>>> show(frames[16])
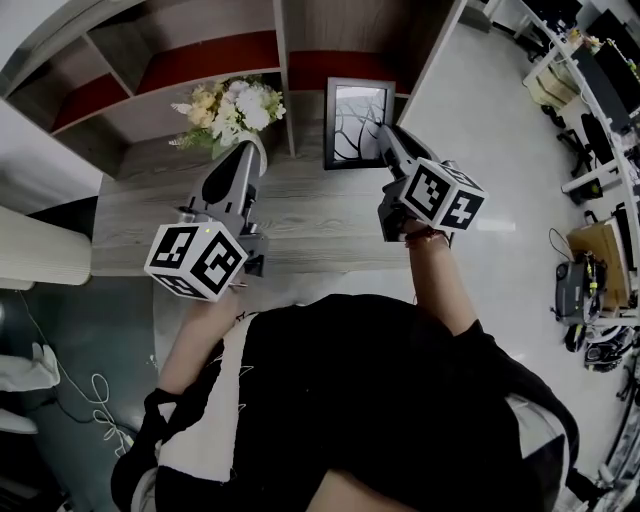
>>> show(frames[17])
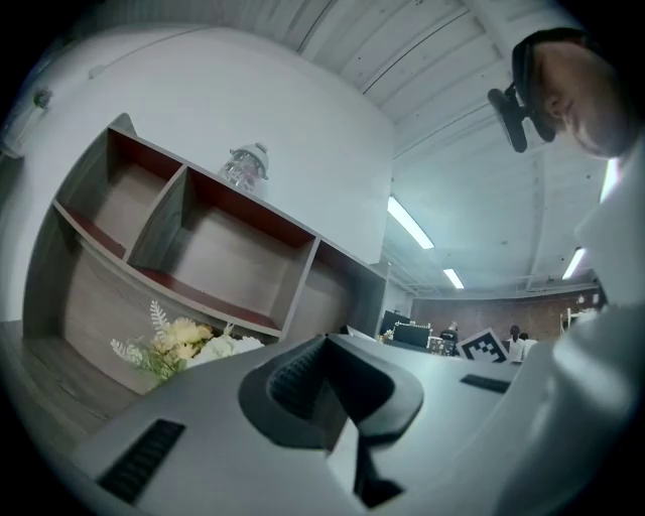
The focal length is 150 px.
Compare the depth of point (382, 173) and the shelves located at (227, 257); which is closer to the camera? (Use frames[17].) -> the shelves located at (227, 257)
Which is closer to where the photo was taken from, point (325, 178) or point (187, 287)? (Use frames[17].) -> point (187, 287)
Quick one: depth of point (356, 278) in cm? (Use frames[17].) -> about 50.6cm
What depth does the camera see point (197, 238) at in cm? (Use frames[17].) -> about 30.3cm
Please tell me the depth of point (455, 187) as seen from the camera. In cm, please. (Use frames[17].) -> about 144.7cm
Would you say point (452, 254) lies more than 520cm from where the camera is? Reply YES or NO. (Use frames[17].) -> NO
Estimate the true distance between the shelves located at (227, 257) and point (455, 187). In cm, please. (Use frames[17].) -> about 235.5cm
